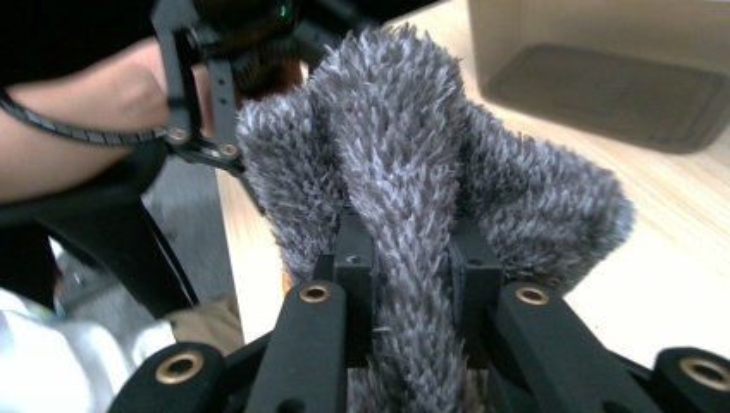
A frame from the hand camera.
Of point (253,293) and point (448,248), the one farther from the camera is point (253,293).
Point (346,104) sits 7.9 centimeters from the camera.
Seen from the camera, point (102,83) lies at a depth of 27.9 centimeters.
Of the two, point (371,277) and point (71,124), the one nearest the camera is point (371,277).
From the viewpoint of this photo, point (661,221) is 25.2 centimeters away.
